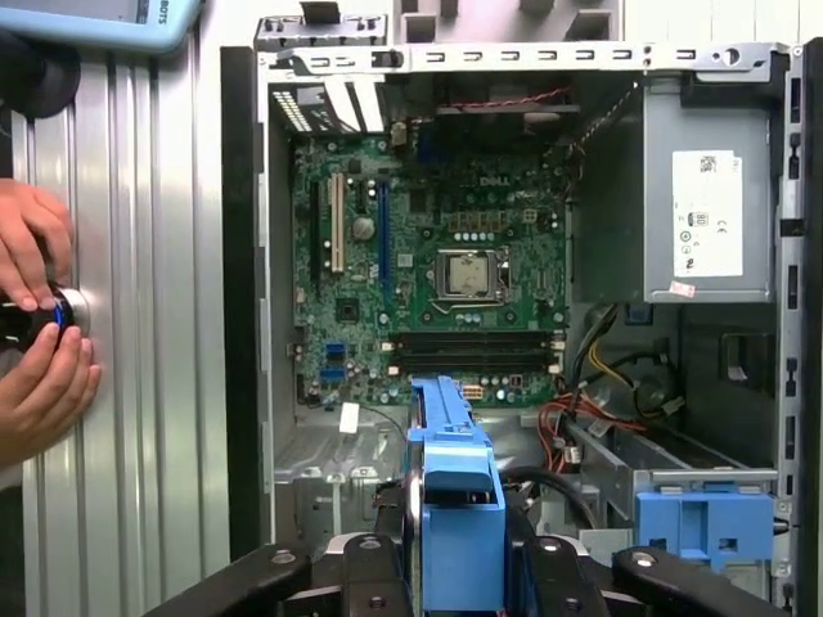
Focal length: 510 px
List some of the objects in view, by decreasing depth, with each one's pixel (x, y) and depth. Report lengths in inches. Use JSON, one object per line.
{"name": "green computer motherboard", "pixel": [406, 266], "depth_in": 18.1}
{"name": "blue plastic drive bracket", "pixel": [714, 528], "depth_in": 12.1}
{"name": "blue plastic drive bracket", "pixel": [463, 505], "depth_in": 5.2}

